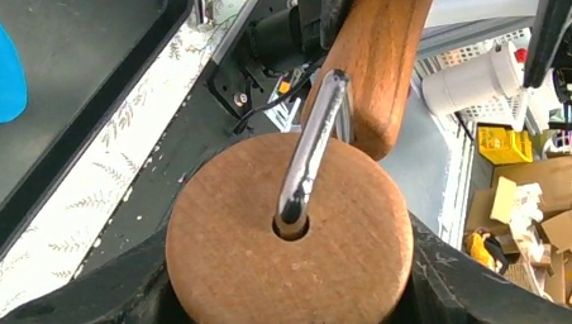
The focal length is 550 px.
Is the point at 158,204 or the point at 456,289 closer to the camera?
the point at 456,289

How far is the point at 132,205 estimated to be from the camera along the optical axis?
460 mm

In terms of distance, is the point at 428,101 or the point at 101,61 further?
the point at 428,101

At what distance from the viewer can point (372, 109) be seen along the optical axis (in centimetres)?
15.4

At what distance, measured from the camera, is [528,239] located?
3.116 meters

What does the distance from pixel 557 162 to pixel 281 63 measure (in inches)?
129.26

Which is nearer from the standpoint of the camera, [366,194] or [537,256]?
[366,194]

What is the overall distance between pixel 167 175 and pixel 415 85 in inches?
22.60

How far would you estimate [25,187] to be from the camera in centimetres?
38.9

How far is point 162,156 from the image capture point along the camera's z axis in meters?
0.494

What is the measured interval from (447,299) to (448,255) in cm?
2.1

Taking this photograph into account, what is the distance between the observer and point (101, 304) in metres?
0.075

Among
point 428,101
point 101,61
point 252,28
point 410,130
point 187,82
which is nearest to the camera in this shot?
point 101,61

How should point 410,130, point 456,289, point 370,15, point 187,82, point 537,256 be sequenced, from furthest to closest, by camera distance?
1. point 537,256
2. point 410,130
3. point 187,82
4. point 370,15
5. point 456,289

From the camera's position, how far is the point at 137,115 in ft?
1.573

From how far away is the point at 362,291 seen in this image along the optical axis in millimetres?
82

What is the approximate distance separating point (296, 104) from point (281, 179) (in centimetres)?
56.1

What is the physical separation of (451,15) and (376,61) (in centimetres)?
38.7

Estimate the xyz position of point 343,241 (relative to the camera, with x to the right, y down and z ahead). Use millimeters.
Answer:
(9, 12, 86)

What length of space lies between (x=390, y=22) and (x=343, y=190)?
0.316 ft

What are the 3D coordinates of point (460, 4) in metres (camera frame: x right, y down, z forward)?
(0.164, -0.149, 0.500)

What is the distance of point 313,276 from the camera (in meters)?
0.083

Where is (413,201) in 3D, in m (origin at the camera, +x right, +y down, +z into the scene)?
(0.201, 0.062, 0.852)
